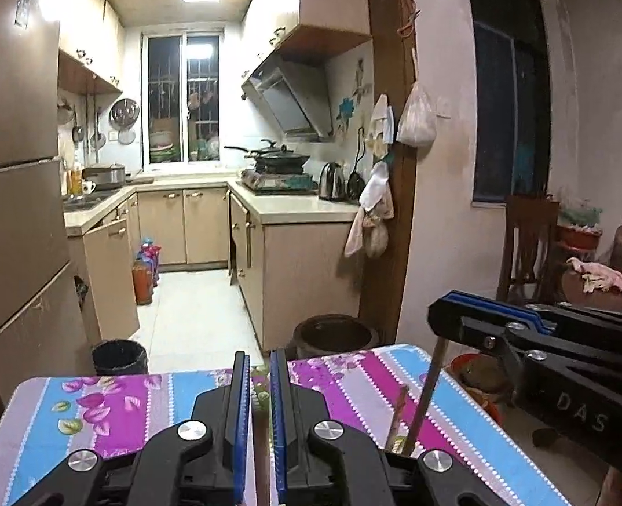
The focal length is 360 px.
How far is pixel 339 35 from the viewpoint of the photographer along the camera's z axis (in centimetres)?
150.5

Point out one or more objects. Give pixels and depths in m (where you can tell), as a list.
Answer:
- table [121,411]: 0.442 m
- brown chopstick [263,481]

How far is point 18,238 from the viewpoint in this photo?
0.647 m

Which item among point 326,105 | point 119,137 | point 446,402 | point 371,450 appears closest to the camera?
point 371,450

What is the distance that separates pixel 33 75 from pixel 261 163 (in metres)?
1.701

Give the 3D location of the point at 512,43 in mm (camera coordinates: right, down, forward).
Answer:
(1171, -1153, 1507)

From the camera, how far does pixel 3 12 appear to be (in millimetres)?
434

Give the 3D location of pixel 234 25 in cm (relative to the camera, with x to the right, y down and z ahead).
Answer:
(-64.3, -219.3, 286.4)

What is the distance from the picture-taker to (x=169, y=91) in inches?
116.57

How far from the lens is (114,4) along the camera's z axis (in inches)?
77.38

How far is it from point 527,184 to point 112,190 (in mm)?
2881

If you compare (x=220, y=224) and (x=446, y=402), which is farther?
(x=220, y=224)

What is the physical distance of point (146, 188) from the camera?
2.658 metres

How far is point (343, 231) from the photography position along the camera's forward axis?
168.0cm

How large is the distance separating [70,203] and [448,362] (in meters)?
2.424

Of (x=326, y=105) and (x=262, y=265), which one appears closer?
(x=262, y=265)

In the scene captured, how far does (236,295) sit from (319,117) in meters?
1.384

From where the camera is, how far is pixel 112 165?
2453mm
